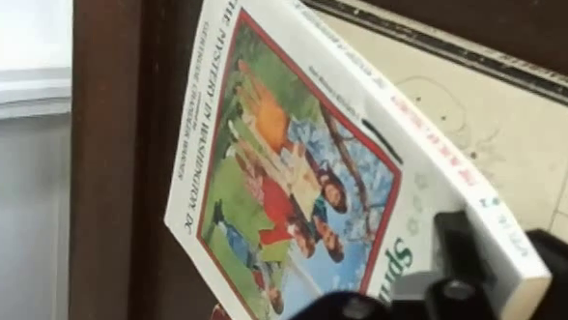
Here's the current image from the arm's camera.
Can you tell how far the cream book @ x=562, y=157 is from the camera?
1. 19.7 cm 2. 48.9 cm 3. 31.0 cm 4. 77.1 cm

1

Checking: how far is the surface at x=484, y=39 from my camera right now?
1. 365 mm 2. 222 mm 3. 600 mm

2

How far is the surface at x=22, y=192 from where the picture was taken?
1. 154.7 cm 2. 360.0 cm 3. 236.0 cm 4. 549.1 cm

1

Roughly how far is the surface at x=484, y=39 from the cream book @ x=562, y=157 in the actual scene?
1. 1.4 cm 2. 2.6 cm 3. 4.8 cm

3

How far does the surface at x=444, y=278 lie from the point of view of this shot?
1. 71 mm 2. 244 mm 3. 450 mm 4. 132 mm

4

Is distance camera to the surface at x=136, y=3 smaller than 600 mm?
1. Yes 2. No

1

